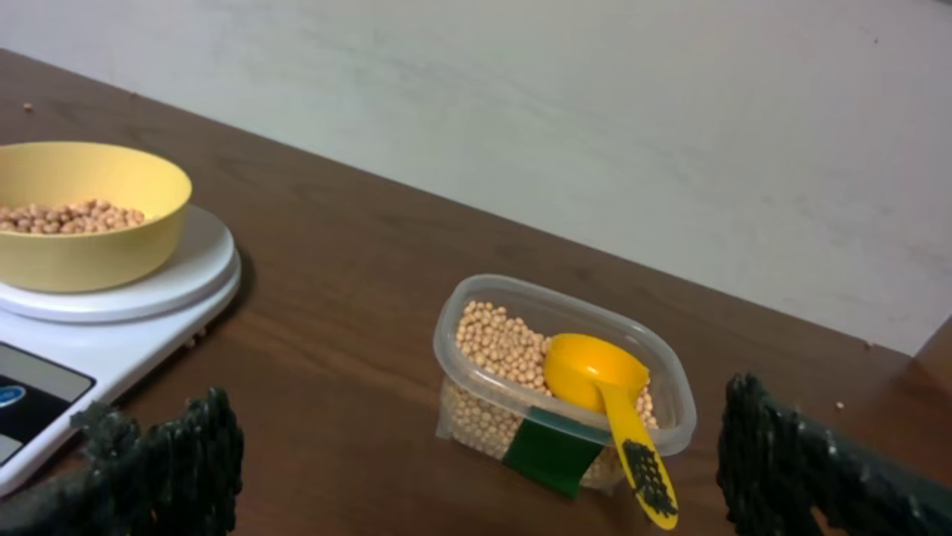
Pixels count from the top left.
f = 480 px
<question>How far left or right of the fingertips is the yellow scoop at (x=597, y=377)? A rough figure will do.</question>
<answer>From here, 7 cm to the right.</answer>
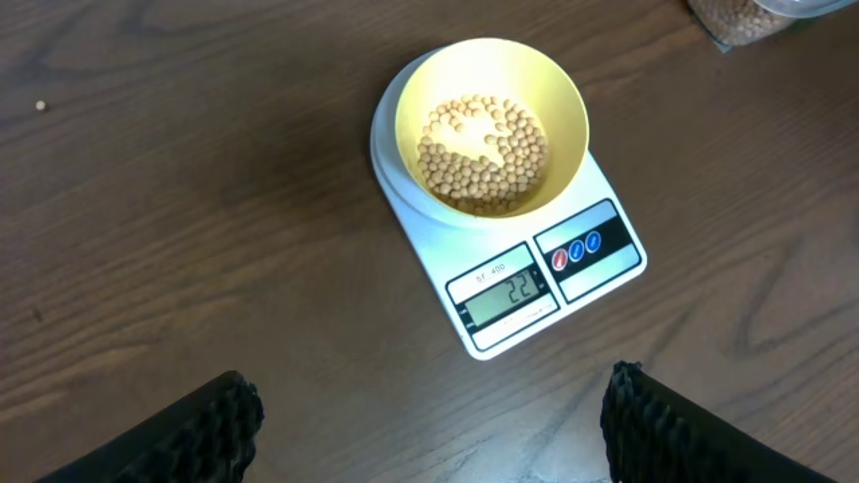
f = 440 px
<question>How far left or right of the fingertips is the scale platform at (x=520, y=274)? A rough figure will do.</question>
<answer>From here, 6 cm to the right.</answer>
